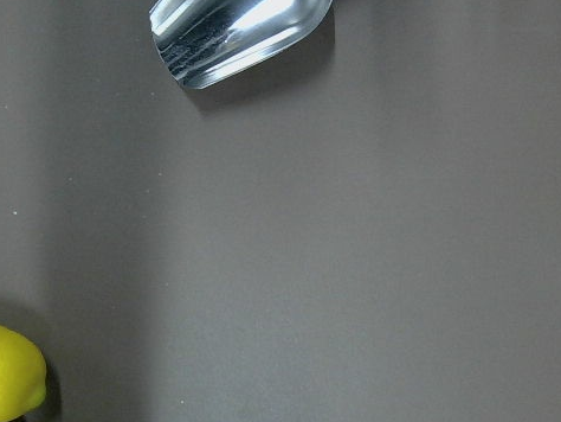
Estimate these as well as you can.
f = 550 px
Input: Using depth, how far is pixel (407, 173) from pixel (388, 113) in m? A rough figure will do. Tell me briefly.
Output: Roughly 0.05 m in a straight line.
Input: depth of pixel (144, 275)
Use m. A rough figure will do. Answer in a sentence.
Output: Its depth is about 0.43 m.
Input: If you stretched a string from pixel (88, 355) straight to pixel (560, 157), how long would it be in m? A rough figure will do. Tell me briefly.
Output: roughly 0.40 m
